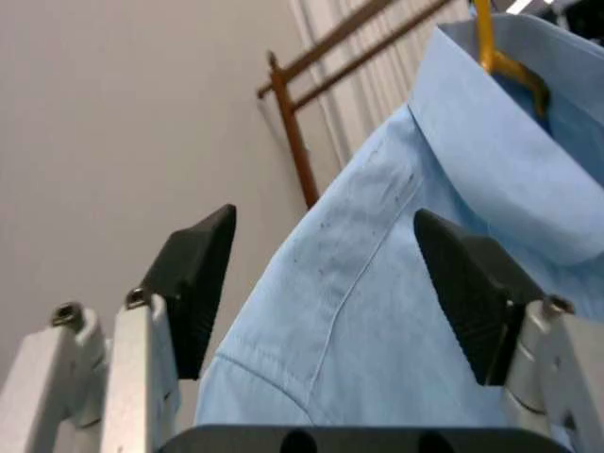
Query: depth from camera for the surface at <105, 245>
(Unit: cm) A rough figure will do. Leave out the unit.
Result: 48
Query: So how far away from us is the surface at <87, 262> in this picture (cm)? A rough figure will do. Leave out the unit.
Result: 46
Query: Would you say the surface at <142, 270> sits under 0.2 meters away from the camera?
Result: Nope
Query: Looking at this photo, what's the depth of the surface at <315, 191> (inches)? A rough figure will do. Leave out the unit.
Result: 40
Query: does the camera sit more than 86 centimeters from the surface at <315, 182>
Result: Yep
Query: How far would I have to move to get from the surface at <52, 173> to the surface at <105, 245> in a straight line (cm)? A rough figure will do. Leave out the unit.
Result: 11
